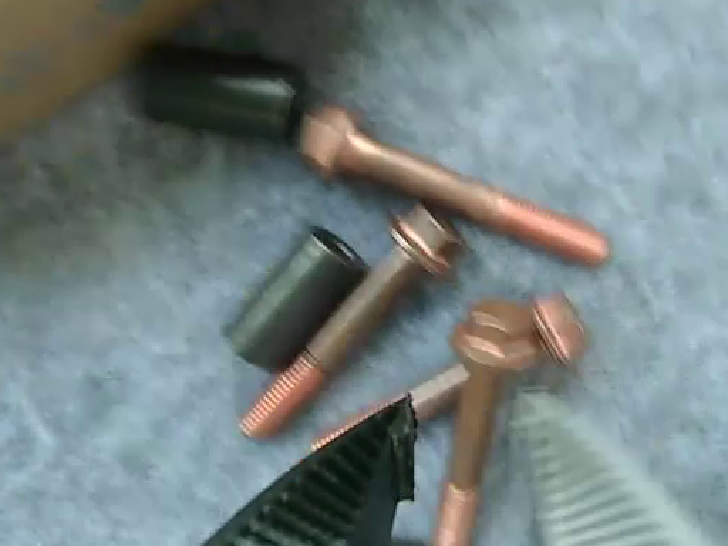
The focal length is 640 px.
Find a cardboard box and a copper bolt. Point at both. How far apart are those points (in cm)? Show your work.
Cardboard box: pixel (56, 37), depth ≈ 13.1 cm
Copper bolt: pixel (337, 148), depth ≈ 15.5 cm
Offset in the image plane ≈ 5.7 cm
Depth offset = 15.5 - 13.1 = 2.4 cm
Straight-line distance = √(offset in the image plane² + depth offset²) = √(5.7² + 2.4²) = 6.2 cm
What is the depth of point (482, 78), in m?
0.16
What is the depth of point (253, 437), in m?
0.17
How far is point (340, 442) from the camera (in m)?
0.12
